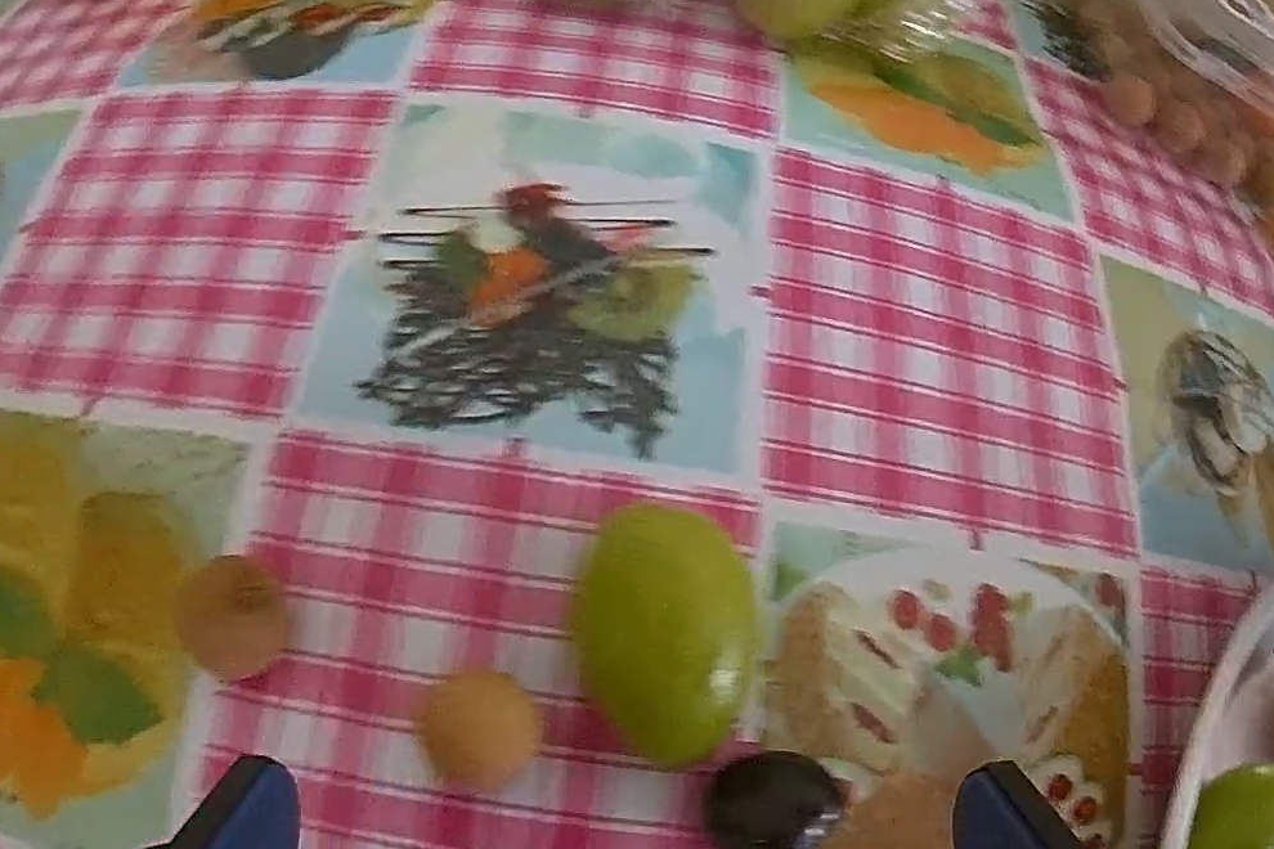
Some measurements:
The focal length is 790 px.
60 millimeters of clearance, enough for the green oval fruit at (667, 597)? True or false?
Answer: true
